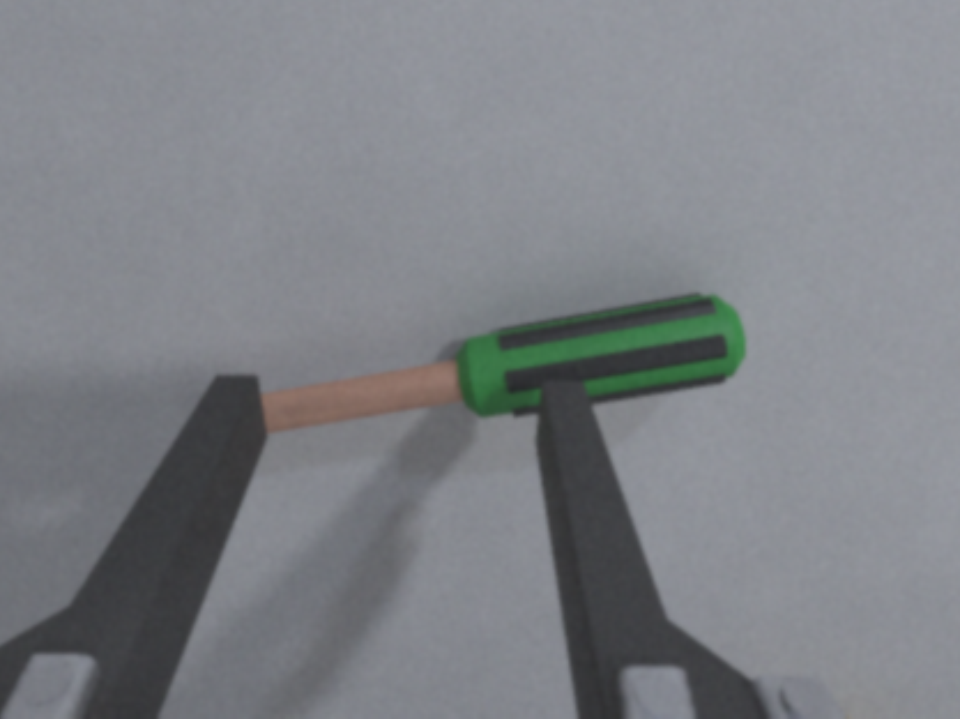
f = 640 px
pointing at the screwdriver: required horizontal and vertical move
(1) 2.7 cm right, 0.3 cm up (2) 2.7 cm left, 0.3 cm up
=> (1)
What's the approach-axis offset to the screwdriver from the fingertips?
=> 1.6 cm
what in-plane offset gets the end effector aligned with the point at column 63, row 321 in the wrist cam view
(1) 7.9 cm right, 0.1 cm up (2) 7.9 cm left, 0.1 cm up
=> (2)
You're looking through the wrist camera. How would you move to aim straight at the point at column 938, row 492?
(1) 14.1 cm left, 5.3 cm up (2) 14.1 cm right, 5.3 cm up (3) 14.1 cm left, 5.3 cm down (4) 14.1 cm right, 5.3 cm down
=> (4)
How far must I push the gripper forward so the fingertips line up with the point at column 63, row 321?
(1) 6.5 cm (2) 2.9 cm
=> (2)
